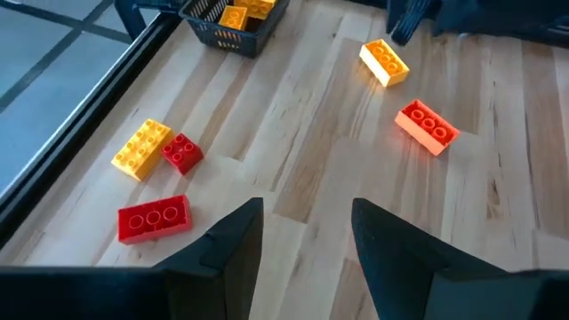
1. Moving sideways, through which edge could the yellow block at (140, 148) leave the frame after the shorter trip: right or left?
left
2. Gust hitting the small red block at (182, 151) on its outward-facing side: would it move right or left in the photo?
right
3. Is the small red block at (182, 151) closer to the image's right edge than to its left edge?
no
